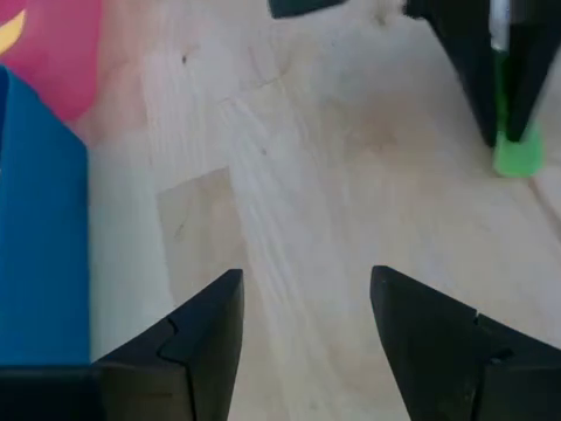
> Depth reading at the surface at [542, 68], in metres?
Approx. 0.160m.
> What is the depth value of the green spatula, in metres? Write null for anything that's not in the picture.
Approx. 0.179m.
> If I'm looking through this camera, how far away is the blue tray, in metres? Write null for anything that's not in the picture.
Approx. 0.177m.
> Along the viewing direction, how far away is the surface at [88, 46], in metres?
Approx. 0.271m.
